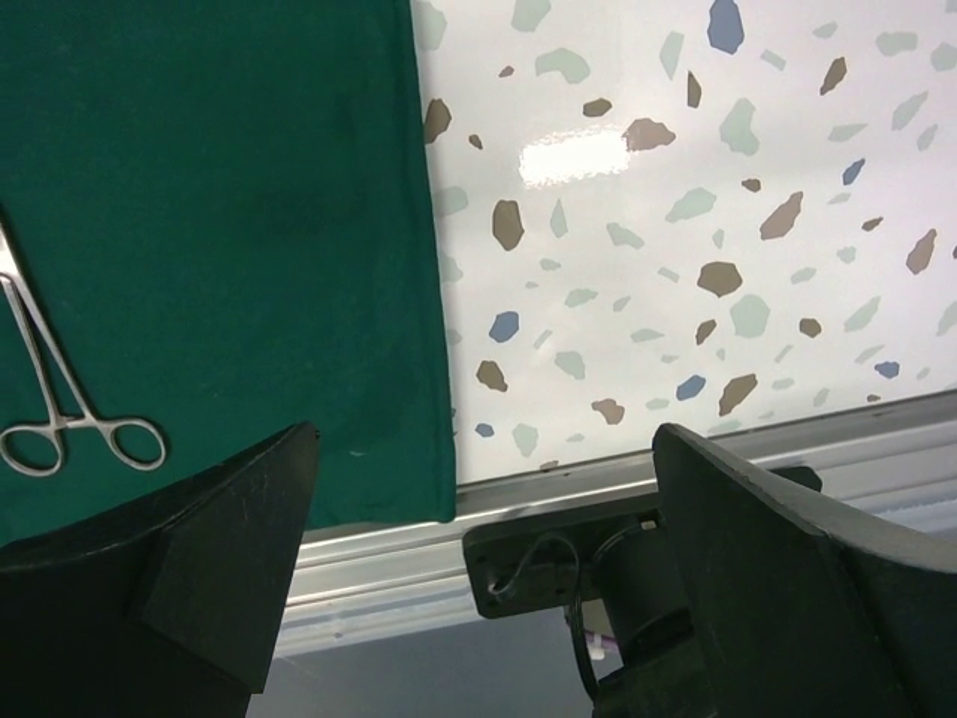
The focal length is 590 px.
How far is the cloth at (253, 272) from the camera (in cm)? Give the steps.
Real span ≈ 15.3 cm
Opposite edges: (27, 272), (437, 272)
Span in the image = 437 − 27 = 410 px
Depth = focal length × real span / span in the image = 590 × 15.3 / 410 = 22.0 cm
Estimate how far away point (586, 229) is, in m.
0.24
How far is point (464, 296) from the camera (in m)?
0.25
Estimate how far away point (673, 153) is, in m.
0.23
